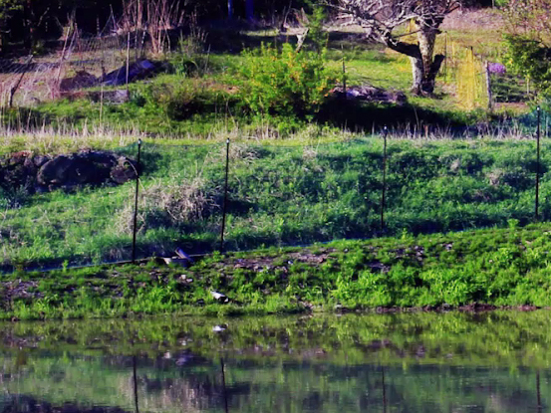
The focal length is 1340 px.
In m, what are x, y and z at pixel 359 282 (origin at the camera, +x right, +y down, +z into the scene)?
(1.51, 1.38, 24.54)

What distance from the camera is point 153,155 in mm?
29981

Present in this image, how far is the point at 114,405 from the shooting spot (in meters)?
15.7

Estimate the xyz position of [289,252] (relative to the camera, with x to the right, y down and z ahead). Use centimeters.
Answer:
(26, 89, 2593)

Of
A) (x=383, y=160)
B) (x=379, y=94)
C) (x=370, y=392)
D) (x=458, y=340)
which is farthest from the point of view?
(x=379, y=94)

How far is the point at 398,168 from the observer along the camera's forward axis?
29.6 meters

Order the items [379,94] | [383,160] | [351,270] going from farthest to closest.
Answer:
[379,94] → [383,160] → [351,270]

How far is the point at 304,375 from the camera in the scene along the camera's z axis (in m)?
17.4

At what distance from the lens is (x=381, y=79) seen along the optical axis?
4467 centimetres

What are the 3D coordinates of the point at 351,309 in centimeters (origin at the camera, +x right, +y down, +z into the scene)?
(134, 183, 2405)

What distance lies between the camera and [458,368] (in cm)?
1773

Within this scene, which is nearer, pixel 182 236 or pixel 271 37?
pixel 182 236

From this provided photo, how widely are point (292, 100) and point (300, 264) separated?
34.4 feet

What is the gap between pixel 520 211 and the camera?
92.9ft

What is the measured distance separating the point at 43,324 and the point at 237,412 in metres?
8.24

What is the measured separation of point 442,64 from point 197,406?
3289 centimetres

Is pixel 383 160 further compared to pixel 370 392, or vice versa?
pixel 383 160

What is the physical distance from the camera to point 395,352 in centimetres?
1916

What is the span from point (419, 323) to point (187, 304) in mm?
4313

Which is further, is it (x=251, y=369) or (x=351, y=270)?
(x=351, y=270)

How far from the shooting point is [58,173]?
95.0 feet

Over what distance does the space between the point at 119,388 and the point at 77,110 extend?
20.5 meters

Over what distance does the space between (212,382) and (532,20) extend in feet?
89.5
